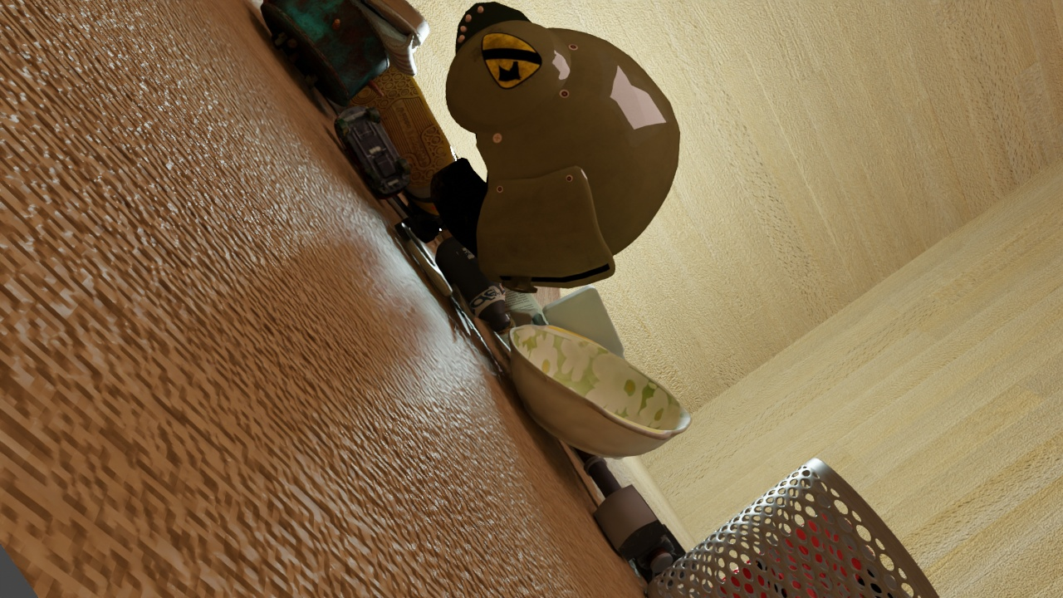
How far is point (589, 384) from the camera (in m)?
0.69
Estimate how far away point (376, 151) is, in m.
0.70
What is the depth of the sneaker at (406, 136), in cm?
89.8
